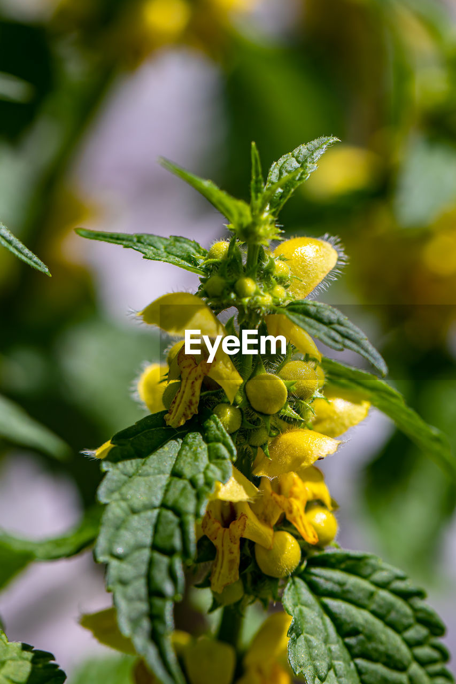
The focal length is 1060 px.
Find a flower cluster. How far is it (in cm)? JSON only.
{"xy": [256, 407], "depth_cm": 16.3}
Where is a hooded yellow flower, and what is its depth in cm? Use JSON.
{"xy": [232, 528], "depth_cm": 16.4}
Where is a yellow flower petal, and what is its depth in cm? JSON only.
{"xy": [223, 548], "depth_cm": 16.3}
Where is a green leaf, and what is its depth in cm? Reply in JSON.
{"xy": [155, 247], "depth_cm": 16.0}
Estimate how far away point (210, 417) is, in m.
0.16
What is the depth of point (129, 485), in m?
0.15
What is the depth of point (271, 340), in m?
0.17
